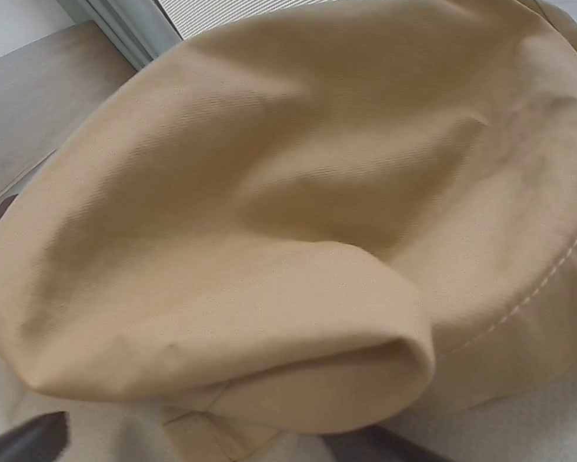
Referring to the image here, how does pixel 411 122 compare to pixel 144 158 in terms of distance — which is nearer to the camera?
pixel 144 158

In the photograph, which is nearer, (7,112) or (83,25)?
(7,112)

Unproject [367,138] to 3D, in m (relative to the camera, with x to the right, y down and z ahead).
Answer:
(0.026, -0.029, 0.097)

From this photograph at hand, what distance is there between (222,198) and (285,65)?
1.92 inches

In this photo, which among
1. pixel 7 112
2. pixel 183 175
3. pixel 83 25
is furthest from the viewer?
pixel 83 25

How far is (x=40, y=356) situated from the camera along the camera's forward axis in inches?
2.06

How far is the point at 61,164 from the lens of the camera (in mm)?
81

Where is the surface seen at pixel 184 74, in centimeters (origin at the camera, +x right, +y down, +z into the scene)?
(-2.9, -4.9, 8.5)

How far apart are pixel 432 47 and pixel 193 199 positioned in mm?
95

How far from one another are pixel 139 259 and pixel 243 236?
3.0 centimetres

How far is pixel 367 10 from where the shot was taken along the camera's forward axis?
96 millimetres

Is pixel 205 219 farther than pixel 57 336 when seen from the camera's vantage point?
Yes

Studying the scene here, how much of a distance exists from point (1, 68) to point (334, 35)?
1164mm

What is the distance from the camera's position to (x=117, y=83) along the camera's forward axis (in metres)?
1.032

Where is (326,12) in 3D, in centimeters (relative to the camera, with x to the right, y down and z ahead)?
(1.7, -7.3, 9.5)

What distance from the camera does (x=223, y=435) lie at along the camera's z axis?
76 mm

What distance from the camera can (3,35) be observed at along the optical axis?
0.690 m

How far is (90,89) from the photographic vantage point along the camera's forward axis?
3.076ft

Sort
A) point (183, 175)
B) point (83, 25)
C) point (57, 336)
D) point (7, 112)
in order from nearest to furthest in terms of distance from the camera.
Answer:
point (57, 336) → point (183, 175) → point (7, 112) → point (83, 25)

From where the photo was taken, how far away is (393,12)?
0.095m

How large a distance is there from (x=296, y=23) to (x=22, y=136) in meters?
1.038

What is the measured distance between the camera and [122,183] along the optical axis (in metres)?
0.072
